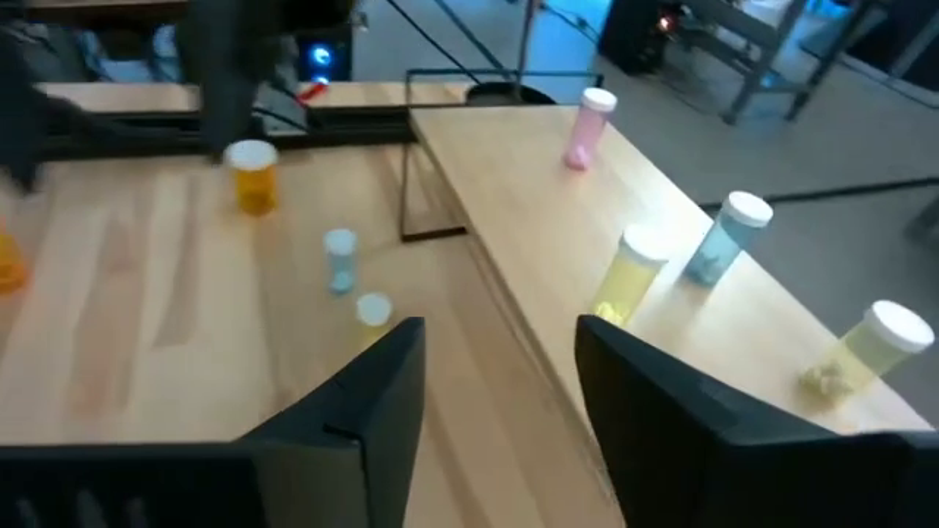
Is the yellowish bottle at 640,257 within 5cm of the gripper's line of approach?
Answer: Nope
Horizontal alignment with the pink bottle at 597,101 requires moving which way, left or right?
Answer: right
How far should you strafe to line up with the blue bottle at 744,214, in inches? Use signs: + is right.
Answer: +6.0
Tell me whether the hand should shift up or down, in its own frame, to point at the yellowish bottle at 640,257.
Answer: down
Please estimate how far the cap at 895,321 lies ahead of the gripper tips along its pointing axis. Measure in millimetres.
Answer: 105
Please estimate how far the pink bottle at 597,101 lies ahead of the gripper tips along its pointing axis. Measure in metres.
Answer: 0.282
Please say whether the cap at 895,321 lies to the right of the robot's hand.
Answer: Yep
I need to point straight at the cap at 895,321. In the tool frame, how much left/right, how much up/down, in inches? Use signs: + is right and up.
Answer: (+7.6, -2.0)
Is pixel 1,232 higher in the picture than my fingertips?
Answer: Yep
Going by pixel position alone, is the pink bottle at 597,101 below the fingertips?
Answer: Nope
